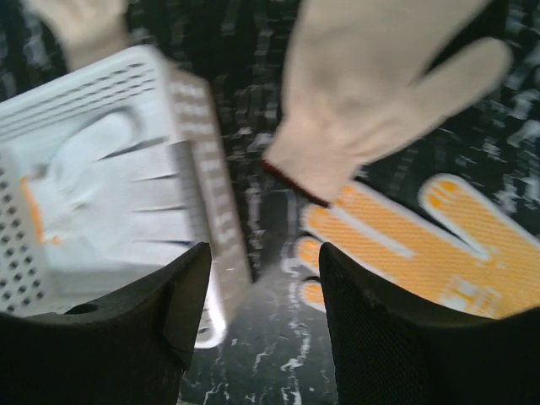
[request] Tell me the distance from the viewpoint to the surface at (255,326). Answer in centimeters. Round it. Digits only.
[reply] 32
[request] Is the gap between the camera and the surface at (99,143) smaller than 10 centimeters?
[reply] Nope.
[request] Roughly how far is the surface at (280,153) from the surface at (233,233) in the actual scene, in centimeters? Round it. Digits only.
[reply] 8
